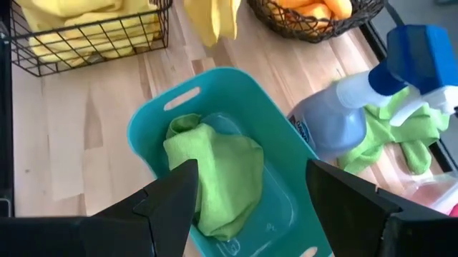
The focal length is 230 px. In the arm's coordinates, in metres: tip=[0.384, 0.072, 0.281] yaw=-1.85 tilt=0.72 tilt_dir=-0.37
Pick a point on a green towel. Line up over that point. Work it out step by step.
Green towel: at (223, 210)
Spot straight below the gripper: (228, 200)
Offset right in the picture: about -0.007 m
Offset up in the picture: about -0.013 m
Picture right, in the arm's axes = (cos(yaw), sin(yaw)) = (cos(-1.85), sin(-1.85)) = (-0.276, -0.961)
Picture up, in the arm's axes = (-sin(yaw), cos(yaw)) = (0.961, -0.276)
Move = offset right * picture right + offset up * picture up = -0.007 * (-0.276, -0.961) + (-0.013) * (0.961, -0.276) = (-0.011, 0.010) m
New position = tip + move = (0.384, 0.072) + (-0.011, 0.010) = (0.373, 0.082) m
Length of the move = sqrt((-0.011)^2 + 0.010^2) = 0.015 m
Lined up before moving (within 0.02 m)? 0.015 < 0.02, so yes
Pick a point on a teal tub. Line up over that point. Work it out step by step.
Teal tub: at (282, 230)
Spot straight below the gripper: (228, 200)
Offset right in the picture: about 0.091 m
Offset up in the picture: about -0.042 m
Picture right, in the arm's axes = (cos(yaw), sin(yaw)) = (cos(-1.85), sin(-1.85)) = (-0.276, -0.961)
Picture up, in the arm's axes = (-sin(yaw), cos(yaw)) = (0.961, -0.276)
Move = offset right * picture right + offset up * picture up = 0.091 * (-0.276, -0.961) + (-0.042) * (0.961, -0.276) = (-0.065, -0.076) m
New position = tip + move = (0.384, 0.072) + (-0.065, -0.076) = (0.319, -0.004) m
Length of the move = sqrt((-0.065)^2 + (-0.076)^2) = 0.100 m
Lined up before moving (within 0.02 m)? 0.100 >= 0.02, so no
